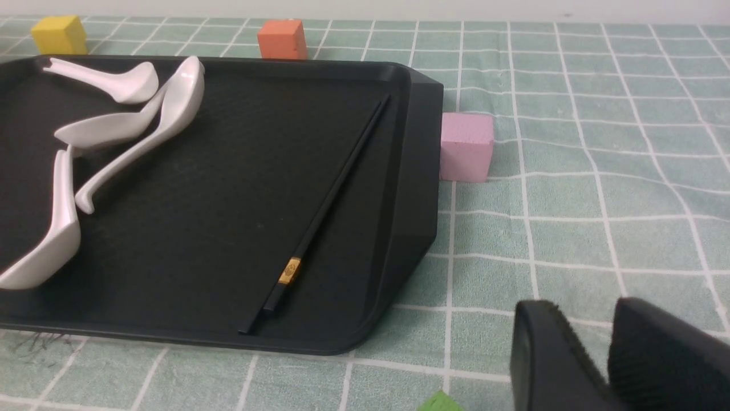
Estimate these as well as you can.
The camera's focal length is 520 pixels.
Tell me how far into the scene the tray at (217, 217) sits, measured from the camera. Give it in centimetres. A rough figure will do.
32 cm
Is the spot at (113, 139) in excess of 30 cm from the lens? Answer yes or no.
yes
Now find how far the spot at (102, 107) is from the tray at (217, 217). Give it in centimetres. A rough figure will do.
18 cm
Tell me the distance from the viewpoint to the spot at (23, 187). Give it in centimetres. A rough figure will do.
35 cm
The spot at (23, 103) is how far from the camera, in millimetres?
432 mm
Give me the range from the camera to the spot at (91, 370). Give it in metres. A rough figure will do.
0.25 m
